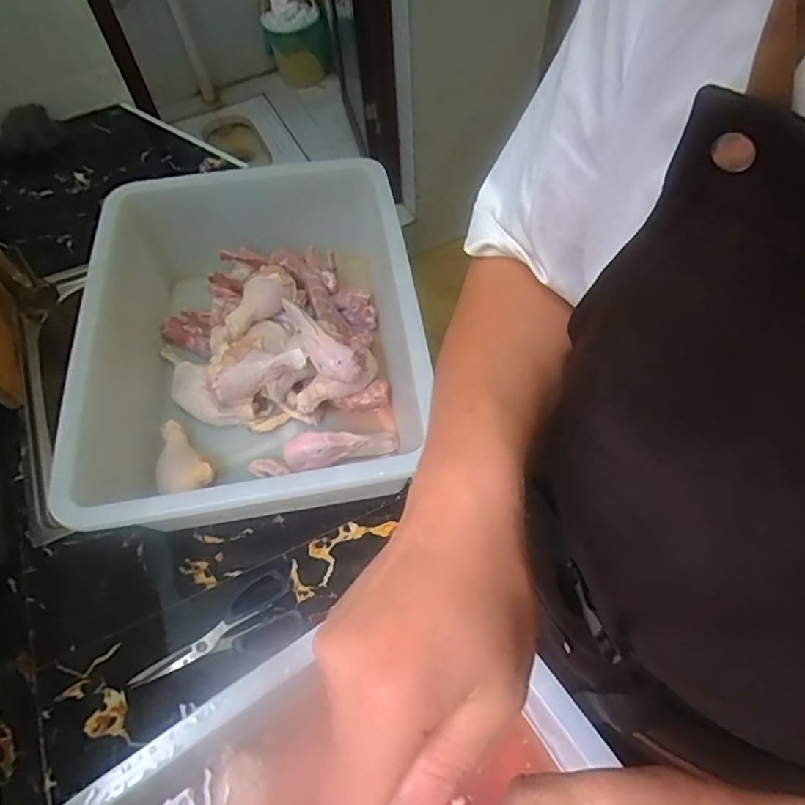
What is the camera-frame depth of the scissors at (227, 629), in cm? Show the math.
Opposite edges: (137, 688), (281, 570)
Real span across the line of sight: about 20.0 cm
Span in the image = sqrt((281 - 137)^2 + (688 - 570)^2) = 186 px
Focal length: about 560 px
Depth = focal length * real span / span in the image = 560 * 20.0 / 186 = 60.2 cm
